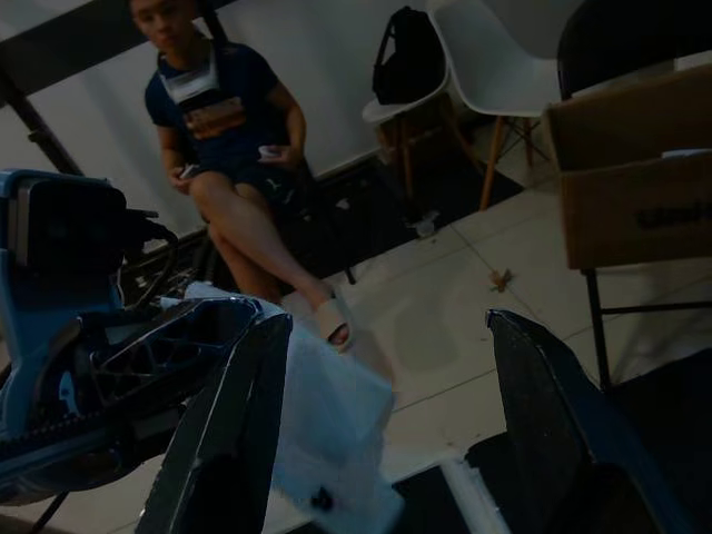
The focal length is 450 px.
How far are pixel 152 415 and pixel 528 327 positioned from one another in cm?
11.1

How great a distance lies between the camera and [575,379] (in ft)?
0.250

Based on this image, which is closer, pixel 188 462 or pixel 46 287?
pixel 188 462

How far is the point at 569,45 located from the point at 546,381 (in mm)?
969

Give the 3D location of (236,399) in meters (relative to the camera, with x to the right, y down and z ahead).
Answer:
(-0.020, 0.023, 0.075)

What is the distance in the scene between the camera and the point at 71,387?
14.3 centimetres

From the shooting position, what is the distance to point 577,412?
7.1cm

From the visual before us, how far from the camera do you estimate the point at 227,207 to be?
1110mm

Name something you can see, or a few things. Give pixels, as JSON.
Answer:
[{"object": "seated person", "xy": [228, 155]}]

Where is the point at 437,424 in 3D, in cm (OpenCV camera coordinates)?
(17.8, 35.8, 97.7)

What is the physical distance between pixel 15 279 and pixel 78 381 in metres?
0.063

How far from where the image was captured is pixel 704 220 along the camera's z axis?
0.595 m

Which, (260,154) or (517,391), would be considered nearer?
(517,391)

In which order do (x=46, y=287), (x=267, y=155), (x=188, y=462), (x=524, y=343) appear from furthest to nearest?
(x=267, y=155)
(x=46, y=287)
(x=524, y=343)
(x=188, y=462)

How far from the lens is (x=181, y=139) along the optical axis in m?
1.454

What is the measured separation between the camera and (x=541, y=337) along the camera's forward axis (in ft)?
0.284

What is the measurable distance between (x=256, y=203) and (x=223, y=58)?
1.589 ft

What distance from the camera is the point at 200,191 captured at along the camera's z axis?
1132mm
